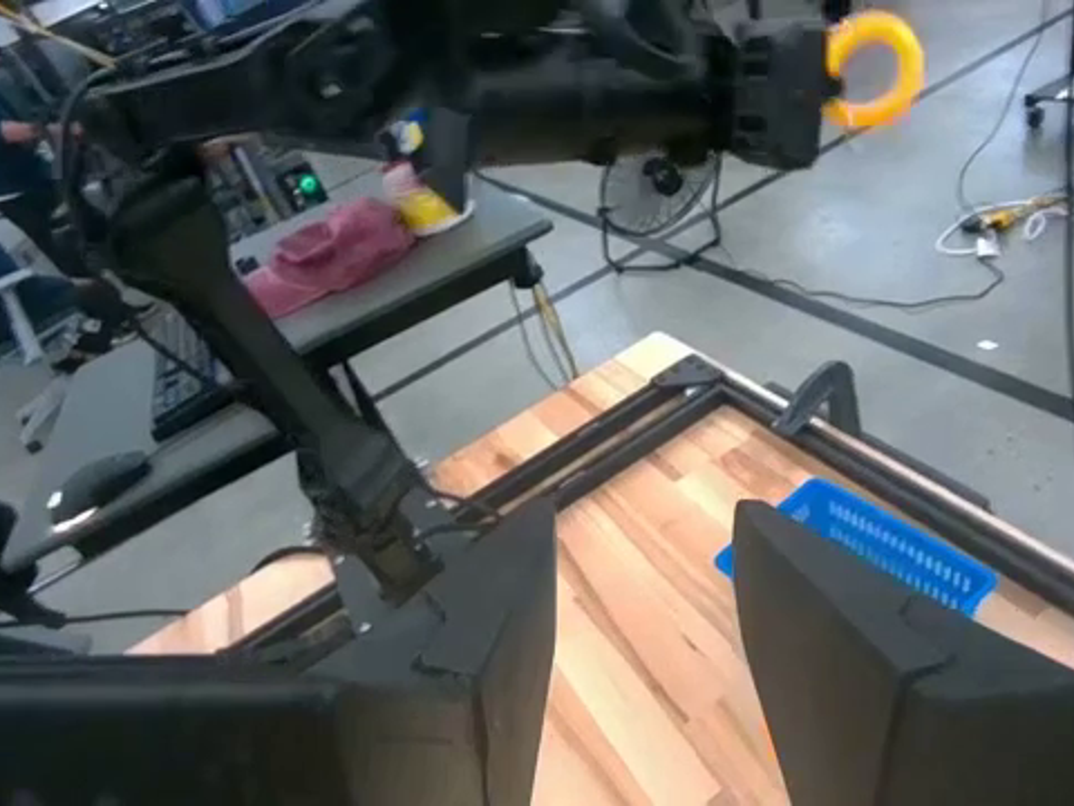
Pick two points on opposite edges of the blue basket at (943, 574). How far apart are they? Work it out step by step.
Real size ≈ 15.0 cm
Edge pixels: (794, 491), (982, 595)
Size in pixels = √((982 − 794)² + (595 − 491)²) = 215 px
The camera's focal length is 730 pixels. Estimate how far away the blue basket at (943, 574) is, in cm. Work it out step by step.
Depth = focal length × real size ÷ size in pixels = 730 × 15.0 ÷ 215 = 50.9 cm
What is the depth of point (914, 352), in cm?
206.4
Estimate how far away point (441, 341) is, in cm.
304.8
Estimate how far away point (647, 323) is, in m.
2.661
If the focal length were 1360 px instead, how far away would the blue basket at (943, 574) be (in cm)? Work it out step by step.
Depth = focal length × real size ÷ size in pixels = 1360 × 15.0 ÷ 215 = 94.9 cm
